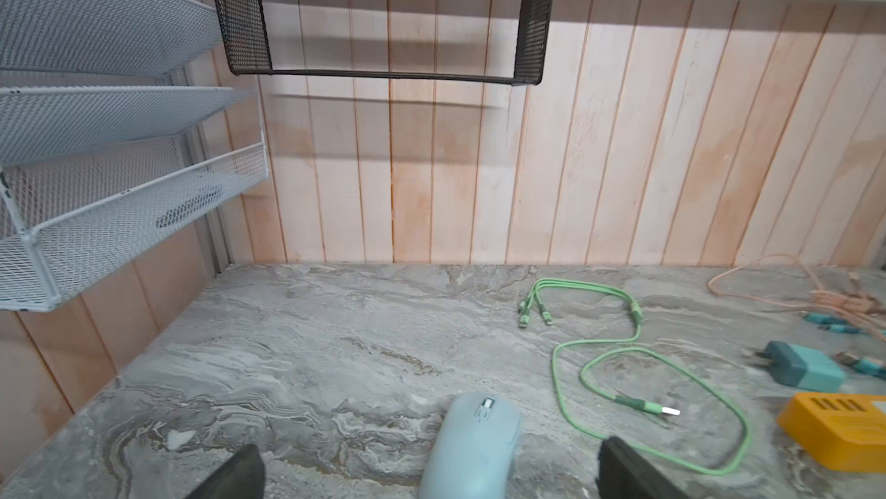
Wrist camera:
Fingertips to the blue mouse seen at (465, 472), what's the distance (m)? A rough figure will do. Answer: Around 0.14 meters to the blue mouse seen at (465, 472).
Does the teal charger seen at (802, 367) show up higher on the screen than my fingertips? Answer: Yes.
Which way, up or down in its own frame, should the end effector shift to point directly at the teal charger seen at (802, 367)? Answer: In the tool frame, the vertical direction toward the teal charger seen at (802, 367) is down.
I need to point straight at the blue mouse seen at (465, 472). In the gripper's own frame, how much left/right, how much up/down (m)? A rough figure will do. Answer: The sideways and vertical offset from the gripper's axis to the blue mouse seen at (465, 472) is 0.02 meters right and 0.12 meters down.
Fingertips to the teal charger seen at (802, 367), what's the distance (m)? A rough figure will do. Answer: Around 0.43 meters to the teal charger seen at (802, 367).
